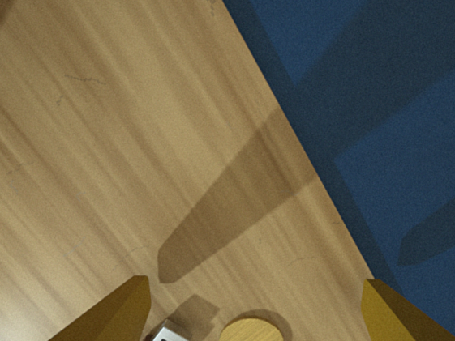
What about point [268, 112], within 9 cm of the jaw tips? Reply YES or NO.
YES
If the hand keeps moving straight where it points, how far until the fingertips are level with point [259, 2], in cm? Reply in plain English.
The approach-axis offset between the TCP and point [259, 2] is 0.9 cm.
